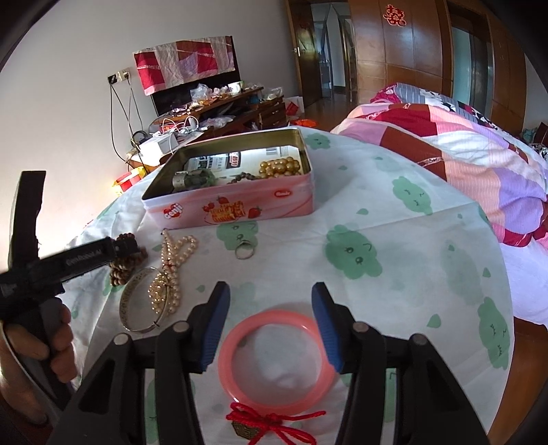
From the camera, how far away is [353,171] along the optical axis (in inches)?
10.01

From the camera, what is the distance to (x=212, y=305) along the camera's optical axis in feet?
0.302

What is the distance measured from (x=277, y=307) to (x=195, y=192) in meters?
0.133

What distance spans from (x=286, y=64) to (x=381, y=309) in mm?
3049

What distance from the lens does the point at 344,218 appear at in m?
0.203

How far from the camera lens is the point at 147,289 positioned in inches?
6.90

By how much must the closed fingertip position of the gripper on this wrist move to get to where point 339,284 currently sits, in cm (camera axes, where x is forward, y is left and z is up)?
(2.4, -5.5, -0.3)

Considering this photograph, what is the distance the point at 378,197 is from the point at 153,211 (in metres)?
0.257

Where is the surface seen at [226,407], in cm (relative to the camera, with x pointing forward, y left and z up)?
(10.1, 2.7, -11.4)

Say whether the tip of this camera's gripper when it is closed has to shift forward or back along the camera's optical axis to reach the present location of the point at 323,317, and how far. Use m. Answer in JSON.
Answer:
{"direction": "back", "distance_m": 0.039}

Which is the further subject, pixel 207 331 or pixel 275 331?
pixel 275 331

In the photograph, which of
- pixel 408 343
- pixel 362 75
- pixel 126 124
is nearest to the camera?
pixel 408 343

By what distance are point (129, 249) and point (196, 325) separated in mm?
167

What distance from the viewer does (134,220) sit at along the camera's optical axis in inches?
10.22

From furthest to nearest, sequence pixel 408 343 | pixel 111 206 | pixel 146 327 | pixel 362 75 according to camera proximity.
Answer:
pixel 362 75 > pixel 111 206 > pixel 146 327 > pixel 408 343

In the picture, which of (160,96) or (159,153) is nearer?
(159,153)

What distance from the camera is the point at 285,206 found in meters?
0.209

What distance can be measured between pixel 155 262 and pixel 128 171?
140.2 centimetres

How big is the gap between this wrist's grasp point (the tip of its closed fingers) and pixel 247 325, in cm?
3.5

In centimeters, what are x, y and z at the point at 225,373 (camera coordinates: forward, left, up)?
(11.7, 2.9, -9.4)

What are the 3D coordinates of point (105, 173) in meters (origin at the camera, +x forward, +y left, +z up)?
(1.066, 1.100, 0.407)

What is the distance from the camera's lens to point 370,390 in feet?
0.142

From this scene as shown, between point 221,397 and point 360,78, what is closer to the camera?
point 221,397

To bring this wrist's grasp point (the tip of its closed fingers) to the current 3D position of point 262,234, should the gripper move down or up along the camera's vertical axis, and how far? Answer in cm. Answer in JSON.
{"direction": "up", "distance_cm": 3.6}

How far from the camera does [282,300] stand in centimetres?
15.4

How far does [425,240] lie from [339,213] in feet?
0.310

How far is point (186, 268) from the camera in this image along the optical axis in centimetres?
19.0
